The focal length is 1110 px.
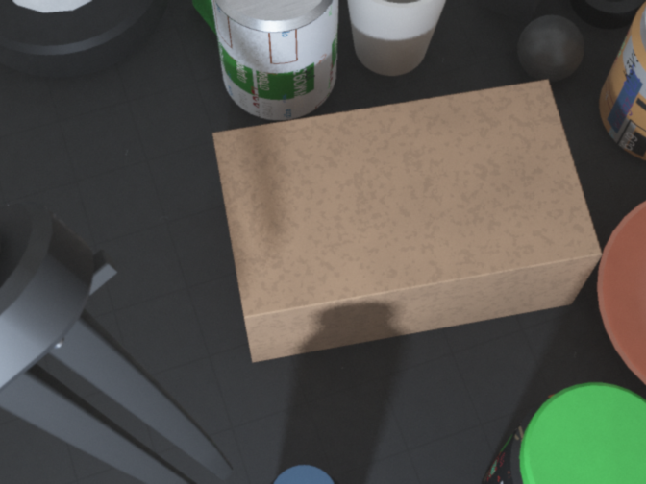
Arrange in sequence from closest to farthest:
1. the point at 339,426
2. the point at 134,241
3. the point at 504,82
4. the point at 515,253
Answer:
1. the point at 515,253
2. the point at 339,426
3. the point at 134,241
4. the point at 504,82

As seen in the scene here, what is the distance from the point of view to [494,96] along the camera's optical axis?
63.5 centimetres

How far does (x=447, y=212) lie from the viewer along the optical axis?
1.991ft

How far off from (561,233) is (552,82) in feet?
0.550

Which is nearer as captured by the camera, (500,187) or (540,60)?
(500,187)

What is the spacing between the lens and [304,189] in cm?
61.2

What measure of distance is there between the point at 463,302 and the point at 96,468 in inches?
8.98

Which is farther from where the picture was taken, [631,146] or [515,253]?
[631,146]

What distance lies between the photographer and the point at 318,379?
2.145ft

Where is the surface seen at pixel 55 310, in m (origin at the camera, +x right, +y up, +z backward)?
(-0.088, -0.023, -0.370)

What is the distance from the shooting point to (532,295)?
0.641 m

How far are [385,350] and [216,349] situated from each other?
100mm

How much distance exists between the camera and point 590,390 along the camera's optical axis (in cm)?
50.6

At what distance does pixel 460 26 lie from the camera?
2.461 ft

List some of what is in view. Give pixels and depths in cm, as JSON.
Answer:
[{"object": "box", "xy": [404, 218], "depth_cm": 60.5}]

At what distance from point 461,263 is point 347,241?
2.47 inches

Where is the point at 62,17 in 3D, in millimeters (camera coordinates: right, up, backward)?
(-164, 142, -709)

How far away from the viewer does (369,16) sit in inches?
26.27
